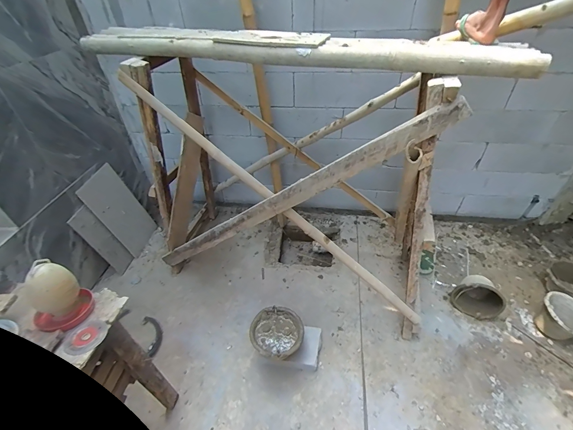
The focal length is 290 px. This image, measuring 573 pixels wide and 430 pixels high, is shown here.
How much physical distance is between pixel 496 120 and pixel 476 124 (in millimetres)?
109

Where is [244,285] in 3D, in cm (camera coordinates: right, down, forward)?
(-27.8, 46.6, 193.8)

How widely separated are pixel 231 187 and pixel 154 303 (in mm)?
1004

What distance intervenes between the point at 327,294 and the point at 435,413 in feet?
2.549

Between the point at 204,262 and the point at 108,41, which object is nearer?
the point at 108,41

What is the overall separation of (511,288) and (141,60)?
94.30 inches

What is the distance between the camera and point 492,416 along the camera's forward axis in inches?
52.50

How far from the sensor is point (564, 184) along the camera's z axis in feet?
6.551

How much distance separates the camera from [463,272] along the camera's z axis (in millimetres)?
1968

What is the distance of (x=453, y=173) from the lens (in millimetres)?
2052

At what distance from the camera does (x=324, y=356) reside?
5.051ft

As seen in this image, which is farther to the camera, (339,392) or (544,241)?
(544,241)

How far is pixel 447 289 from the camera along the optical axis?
1848 millimetres

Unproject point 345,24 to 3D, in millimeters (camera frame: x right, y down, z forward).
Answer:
(315, -1023, 1560)

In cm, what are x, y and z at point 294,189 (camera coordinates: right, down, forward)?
(3.6, -10.8, 123.8)

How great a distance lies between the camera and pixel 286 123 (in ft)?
6.375

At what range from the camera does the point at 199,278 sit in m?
1.994

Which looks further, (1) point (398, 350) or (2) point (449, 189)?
(2) point (449, 189)

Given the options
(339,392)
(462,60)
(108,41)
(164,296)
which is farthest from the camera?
(164,296)

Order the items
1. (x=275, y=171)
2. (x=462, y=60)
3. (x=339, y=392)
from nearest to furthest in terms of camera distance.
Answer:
(x=462, y=60)
(x=339, y=392)
(x=275, y=171)

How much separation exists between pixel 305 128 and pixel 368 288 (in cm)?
113.5

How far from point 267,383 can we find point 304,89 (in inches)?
64.98

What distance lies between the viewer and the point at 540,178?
2.006 m
